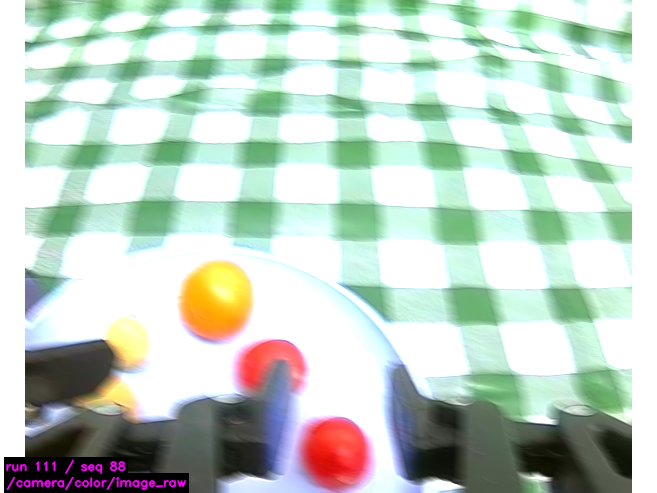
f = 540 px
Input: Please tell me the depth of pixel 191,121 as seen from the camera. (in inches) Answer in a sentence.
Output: Measured from the camera, pixel 191,121 is 15.2 inches away.
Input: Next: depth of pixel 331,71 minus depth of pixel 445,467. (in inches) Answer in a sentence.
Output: Compared with pixel 445,467, pixel 331,71 is farther from the lens by 13.1 inches.
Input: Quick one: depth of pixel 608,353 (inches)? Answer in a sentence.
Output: The z-distance from the camera to pixel 608,353 is 10.8 inches.
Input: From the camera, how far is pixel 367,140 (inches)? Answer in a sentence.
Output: Relative to the camera, pixel 367,140 sits at a depth of 14.9 inches.
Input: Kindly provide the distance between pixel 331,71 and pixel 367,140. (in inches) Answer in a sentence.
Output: Measured point to point, pixel 331,71 and pixel 367,140 are 3.5 inches apart.
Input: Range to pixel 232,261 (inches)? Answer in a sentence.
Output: Measured from the camera, pixel 232,261 is 10.1 inches away.
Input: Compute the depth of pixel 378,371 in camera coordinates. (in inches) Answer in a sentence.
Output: From the viewpoint of this photo, pixel 378,371 is 9.7 inches away.
